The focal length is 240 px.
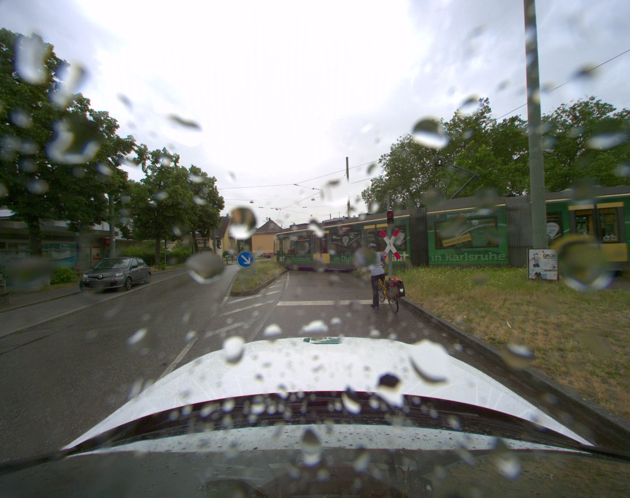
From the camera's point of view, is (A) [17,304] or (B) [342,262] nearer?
(A) [17,304]

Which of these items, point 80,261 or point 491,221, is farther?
point 80,261

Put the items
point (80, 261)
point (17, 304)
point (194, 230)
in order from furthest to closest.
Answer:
1. point (194, 230)
2. point (80, 261)
3. point (17, 304)

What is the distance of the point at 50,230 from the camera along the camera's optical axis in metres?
17.2

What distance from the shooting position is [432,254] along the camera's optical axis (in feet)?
35.6

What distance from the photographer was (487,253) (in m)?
9.79

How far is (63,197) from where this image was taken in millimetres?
13408

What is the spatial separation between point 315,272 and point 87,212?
1616 cm

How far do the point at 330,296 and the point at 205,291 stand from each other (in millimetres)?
4516

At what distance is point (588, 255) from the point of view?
869cm

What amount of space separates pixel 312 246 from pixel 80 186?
45.1 ft

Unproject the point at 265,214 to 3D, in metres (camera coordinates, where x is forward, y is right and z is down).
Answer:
(8.94, -2.06, -1.25)

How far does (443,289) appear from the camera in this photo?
6614mm

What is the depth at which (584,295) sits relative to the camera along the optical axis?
5.44 metres

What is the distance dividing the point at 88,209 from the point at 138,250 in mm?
15995

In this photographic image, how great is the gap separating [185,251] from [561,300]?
39.7 metres

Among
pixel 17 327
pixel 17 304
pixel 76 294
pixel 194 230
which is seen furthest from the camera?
pixel 194 230

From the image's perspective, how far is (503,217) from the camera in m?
9.65

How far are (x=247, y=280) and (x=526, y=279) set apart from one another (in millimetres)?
10154

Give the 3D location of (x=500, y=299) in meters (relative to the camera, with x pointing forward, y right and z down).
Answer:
(5.59, 4.28, 1.22)

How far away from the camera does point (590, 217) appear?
8692mm

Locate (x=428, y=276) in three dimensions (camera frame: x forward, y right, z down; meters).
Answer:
(7.56, 3.50, 0.90)

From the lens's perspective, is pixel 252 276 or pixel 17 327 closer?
pixel 17 327
